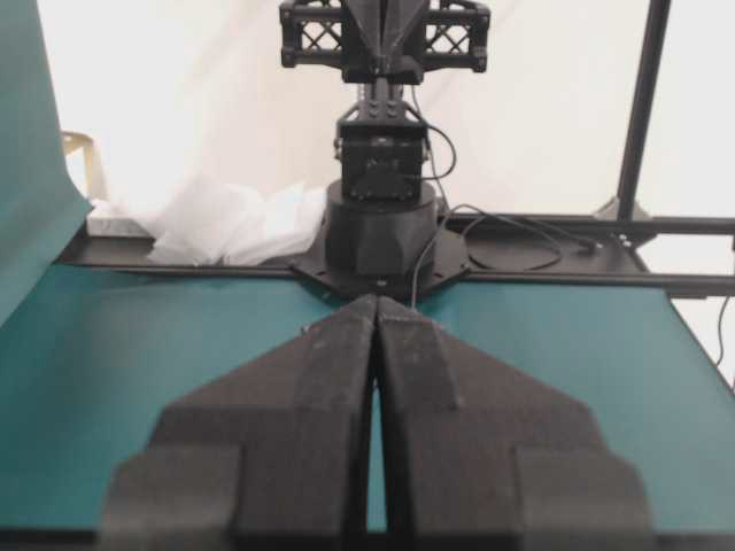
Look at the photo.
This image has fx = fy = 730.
> Please tell me the depth of pixel (727,192) as seen from the camera. Measure in mm. Answer in a sentence.
From the viewpoint of this photo, pixel (727,192) is 1294 mm away.
> How far does the camera sit from pixel (348,214), in mm? Answer in a sentence.
Pixel (348,214) is at a depth of 754 mm.
> is pixel (671,281) closer than 1900 mm to the camera
yes
